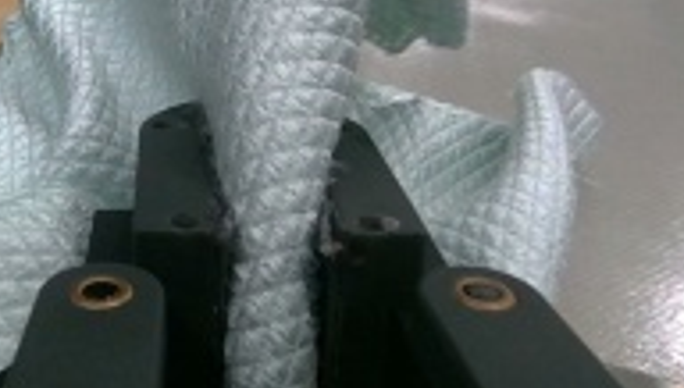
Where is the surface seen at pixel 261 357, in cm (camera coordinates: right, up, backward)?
(-0.9, -1.7, -8.2)

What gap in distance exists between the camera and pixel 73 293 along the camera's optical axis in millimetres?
68

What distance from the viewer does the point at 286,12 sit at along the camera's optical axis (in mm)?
88

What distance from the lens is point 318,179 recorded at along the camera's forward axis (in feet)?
0.284

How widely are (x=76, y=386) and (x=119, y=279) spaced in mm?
15

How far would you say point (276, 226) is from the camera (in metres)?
0.083

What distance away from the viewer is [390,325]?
0.082 m

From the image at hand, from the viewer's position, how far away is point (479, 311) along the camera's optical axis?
2.93 inches

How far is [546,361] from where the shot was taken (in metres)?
0.069

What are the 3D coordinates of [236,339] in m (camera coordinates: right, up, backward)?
(-0.011, -0.015, -0.082)

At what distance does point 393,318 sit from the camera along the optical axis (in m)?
0.081

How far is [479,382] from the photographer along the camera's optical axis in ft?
0.217

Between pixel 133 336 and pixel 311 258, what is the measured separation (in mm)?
25

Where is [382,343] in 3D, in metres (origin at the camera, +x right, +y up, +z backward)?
(0.004, -0.015, -0.083)
